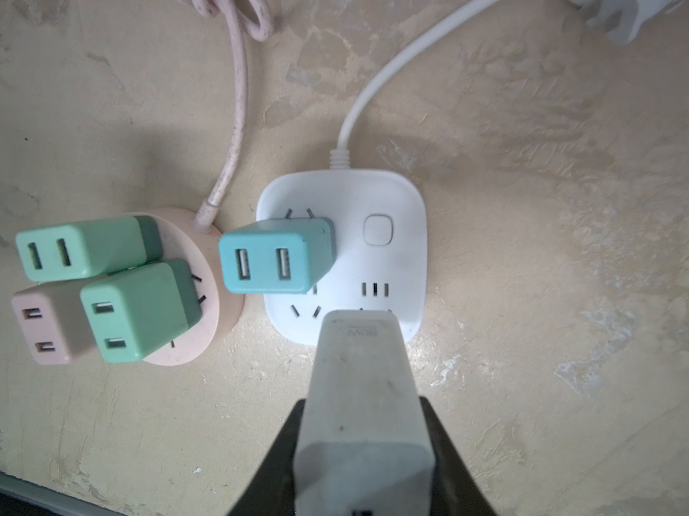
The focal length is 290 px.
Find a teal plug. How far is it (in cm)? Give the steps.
Pixel: (140, 305)
Endpoints: (130, 269), (156, 349)
Span in the image = sqrt((156 - 130)**2 + (349 - 269)**2) = 84 px
Actual span ~ 4.1 cm
Distance from the camera = focal length * actual span / span in the image = 290 * 4.1 / 84 = 14.2 cm
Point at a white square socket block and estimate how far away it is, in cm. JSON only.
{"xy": [375, 278], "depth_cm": 16.2}
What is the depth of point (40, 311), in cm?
15.0
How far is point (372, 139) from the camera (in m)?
0.175
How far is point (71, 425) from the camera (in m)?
0.277
